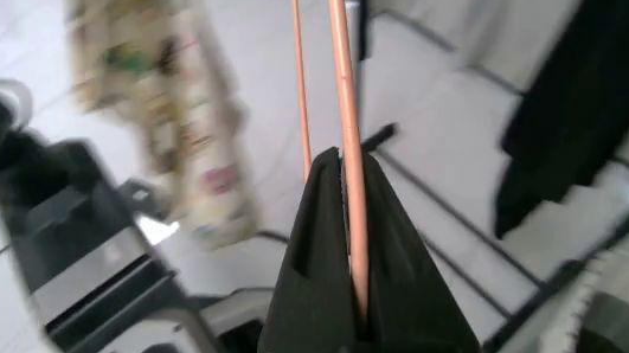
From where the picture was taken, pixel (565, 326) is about 66.8 centimeters away.
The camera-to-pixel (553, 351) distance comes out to 68.2 centimeters.
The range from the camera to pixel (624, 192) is 125.6 centimeters.
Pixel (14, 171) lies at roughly 47.9 centimeters from the camera.
